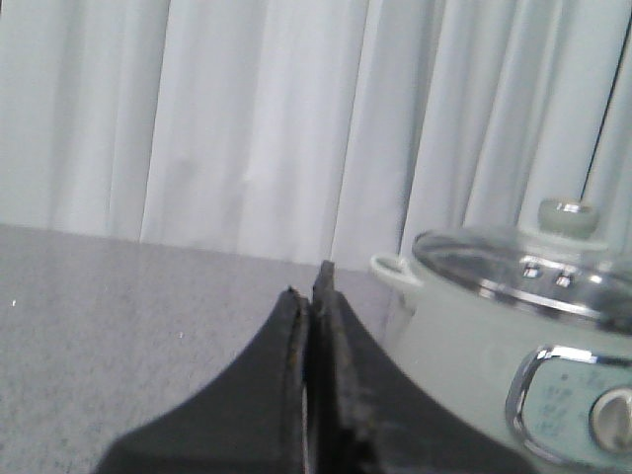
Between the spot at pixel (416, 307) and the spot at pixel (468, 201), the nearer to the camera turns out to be the spot at pixel (416, 307).
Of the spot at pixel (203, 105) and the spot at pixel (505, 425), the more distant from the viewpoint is the spot at pixel (203, 105).
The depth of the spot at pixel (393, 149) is 0.788m.
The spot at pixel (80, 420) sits 0.350m from the camera.
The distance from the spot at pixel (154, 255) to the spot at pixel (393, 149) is 0.416m.
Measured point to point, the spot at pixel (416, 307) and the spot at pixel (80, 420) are 0.262m apart.
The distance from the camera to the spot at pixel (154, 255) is 0.760m.
